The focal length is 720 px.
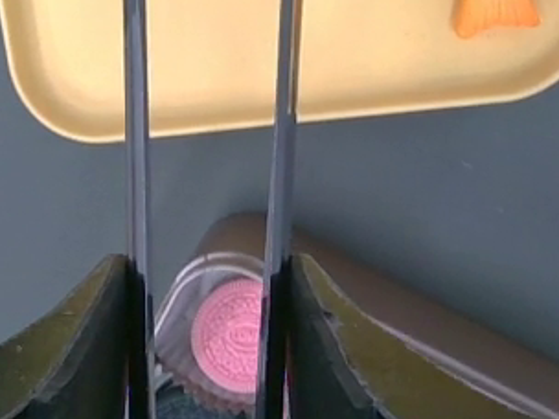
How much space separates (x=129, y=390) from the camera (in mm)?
124

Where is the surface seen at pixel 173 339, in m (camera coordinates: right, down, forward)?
(-0.043, 0.052, 0.290)

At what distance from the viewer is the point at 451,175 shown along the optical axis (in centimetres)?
28.7

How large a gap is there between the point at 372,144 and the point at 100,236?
4.78 inches

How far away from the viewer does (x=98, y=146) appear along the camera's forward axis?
29.6cm

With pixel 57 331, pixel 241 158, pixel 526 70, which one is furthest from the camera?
pixel 241 158

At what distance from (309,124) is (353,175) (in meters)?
0.03

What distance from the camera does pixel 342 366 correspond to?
90 mm

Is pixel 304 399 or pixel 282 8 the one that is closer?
pixel 304 399

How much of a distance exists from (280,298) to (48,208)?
19.5 centimetres

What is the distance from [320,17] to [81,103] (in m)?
0.10

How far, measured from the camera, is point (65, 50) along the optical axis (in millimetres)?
285

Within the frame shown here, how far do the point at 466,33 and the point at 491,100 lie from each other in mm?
26

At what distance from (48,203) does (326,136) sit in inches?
4.81

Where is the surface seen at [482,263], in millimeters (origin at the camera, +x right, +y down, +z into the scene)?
(81, 21, 296)

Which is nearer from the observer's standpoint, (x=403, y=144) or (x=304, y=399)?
(x=304, y=399)

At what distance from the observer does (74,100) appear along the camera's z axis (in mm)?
289

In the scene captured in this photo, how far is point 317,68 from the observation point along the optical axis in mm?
278

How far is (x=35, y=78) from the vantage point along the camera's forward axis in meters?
0.28

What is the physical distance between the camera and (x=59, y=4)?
0.920 ft

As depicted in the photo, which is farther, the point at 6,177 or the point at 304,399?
the point at 6,177

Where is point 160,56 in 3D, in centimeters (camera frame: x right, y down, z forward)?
(-4.7, -6.1, 28.2)

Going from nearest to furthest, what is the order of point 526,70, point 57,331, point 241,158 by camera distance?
point 57,331 < point 526,70 < point 241,158
